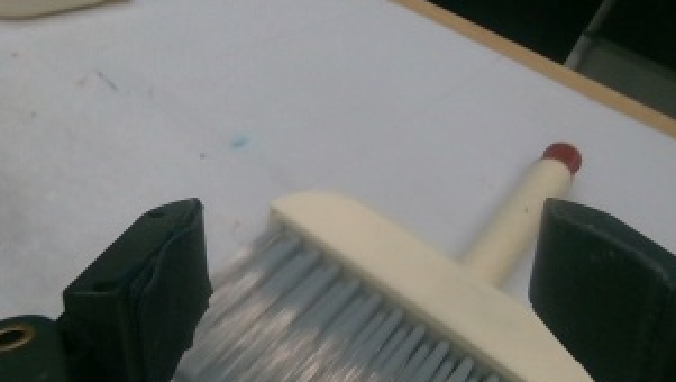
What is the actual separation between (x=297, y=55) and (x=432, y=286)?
21.9 cm

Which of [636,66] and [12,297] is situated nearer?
[12,297]

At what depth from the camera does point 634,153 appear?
344mm

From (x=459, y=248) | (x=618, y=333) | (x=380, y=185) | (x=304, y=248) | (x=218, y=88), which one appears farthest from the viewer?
(x=218, y=88)

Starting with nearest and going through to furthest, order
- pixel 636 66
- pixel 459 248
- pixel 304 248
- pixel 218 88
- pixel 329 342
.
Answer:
pixel 329 342 → pixel 304 248 → pixel 459 248 → pixel 218 88 → pixel 636 66

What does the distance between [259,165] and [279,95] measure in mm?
70

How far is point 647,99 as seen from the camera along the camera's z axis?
4.878 ft

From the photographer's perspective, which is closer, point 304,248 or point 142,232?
point 142,232

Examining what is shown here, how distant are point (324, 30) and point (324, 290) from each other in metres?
0.263

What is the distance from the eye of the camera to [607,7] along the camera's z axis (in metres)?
1.444

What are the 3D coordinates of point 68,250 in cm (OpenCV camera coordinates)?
(-10.3, 2.3, 18.3)

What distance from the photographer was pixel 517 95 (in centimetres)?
37.3

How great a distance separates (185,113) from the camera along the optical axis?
0.868 ft

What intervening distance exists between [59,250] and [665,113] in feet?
5.575

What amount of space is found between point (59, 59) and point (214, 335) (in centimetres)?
20.7

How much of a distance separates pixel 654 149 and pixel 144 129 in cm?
34.3

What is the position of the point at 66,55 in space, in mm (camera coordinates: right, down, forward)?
(-157, -78, 282)

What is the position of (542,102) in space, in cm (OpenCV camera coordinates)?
(15.4, -6.6, 37.3)

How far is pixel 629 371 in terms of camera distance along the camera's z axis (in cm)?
7.3

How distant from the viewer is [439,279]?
182 millimetres

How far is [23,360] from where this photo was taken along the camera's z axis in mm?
58

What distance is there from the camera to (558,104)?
0.377 m
